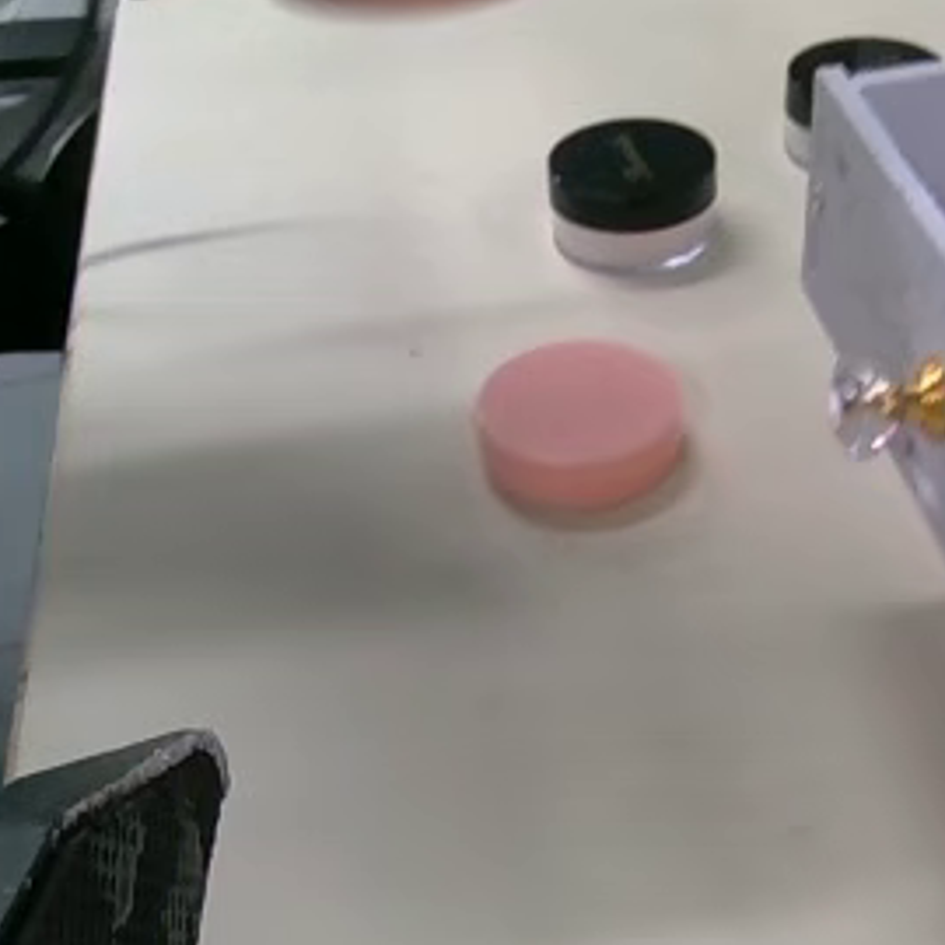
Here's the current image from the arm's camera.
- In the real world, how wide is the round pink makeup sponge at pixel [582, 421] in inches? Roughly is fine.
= 2
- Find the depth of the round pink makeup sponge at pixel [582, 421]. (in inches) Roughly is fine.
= 14
